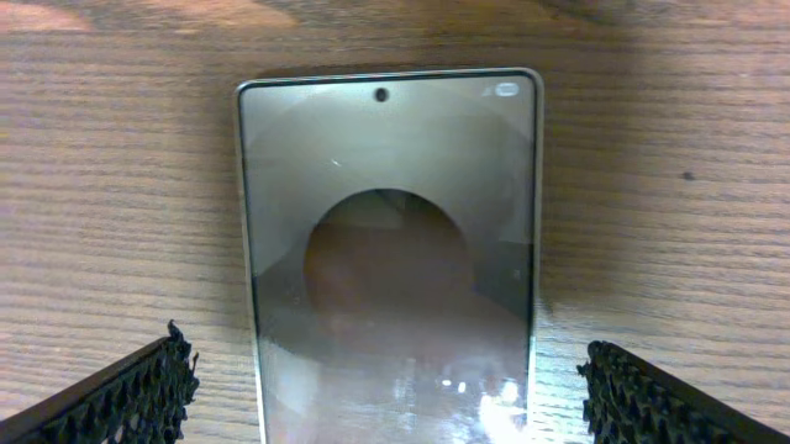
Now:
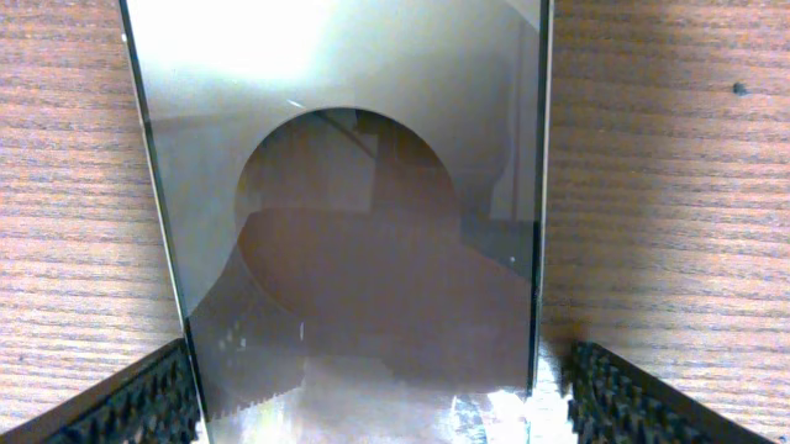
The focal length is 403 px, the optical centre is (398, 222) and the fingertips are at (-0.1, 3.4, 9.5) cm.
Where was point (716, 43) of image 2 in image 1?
[668, 143]
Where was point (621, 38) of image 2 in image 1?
[595, 139]
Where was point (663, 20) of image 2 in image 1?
[626, 127]
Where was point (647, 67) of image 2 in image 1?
[616, 159]
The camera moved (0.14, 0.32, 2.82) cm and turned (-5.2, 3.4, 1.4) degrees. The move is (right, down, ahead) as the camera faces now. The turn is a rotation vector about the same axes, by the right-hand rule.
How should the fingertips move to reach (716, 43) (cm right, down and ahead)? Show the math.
In image 1: (668, 143)
Lens distortion: small
Without the rotation = (668, 143) rotated by (5.2, -3.4, -1.4) degrees = (638, 102)
Disparity in x = 638 - 716 = -78 px
Pixels from centre = 638 - 398 = 240 px
Depth = (focal length · move right - pixels from centre · move ahead) / disparity = (403 · 0.14 - 240 · 2.82) / (-78) = (56.42 - 676.8) / (-78) = -620.38 / (-78) = 8.0 cm
Right of the camera = (x - centre x) · depth / focal length = (716 - 398) · 8.0 / 403 = 6.3 cm
Down from the camera = (y - centre y) · depth / focal length = (43 - 222) · 8.0 / 403 = -3.6 cm
From the fingertips = (right, down, depth) - fingertips = (6.3, -3.6, 8.0) - (-0.1, 3.4, 9.5) = (6.4, -7.0, -1.5) cm
Between the fingers? no
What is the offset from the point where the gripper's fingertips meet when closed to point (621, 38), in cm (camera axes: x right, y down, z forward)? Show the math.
In image 1: (595, 139)
Lens distortion: small
Without the rotation = (595, 139) rotated by (5.2, -3.4, -1.4) degrees = (568, 98)
Disparity in y = 98 - 38 = 60 px
Pixels from centre = 98 - 222 = -124 px
Depth = (focal length · move down - pixels from centre · move ahead) / disparity = (403 · 0.32 - (-124) · 2.82) / 60 = (128.96 - (-349.68)) / 60 = 478.64 / 60 = 8.0 cm
Right of the camera = (x - centre x) · depth / focal length = (621 - 398) · 8.0 / 403 = 4.4 cm
Down from the camera = (y - centre y) · depth / focal length = (38 - 222) · 8.0 / 403 = -3.7 cm
From the fingertips = (right, down, depth) - fingertips = (4.4, -3.7, 8.0) - (-0.1, 3.4, 9.5) = (4.5, -7.1, -1.5) cm
Between the fingers? no
